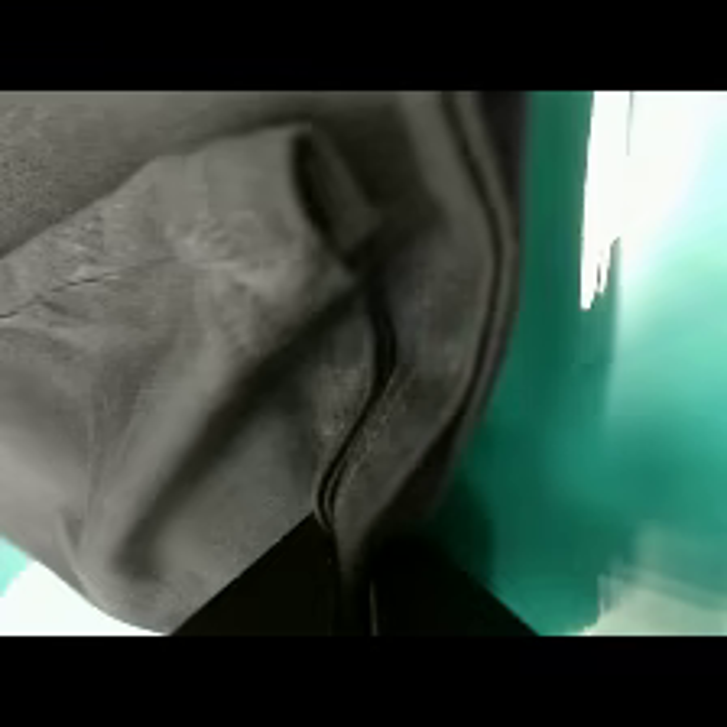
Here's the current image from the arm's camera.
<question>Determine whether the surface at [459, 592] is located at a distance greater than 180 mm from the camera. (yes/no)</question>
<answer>no</answer>
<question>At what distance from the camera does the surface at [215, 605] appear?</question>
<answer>113 mm</answer>
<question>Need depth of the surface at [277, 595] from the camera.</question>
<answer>115 mm</answer>
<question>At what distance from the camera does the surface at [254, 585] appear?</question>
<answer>117 mm</answer>
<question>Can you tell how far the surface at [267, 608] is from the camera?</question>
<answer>111 mm</answer>
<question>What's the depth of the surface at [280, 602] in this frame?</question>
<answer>113 mm</answer>
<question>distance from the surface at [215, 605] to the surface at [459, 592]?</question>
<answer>38 mm</answer>
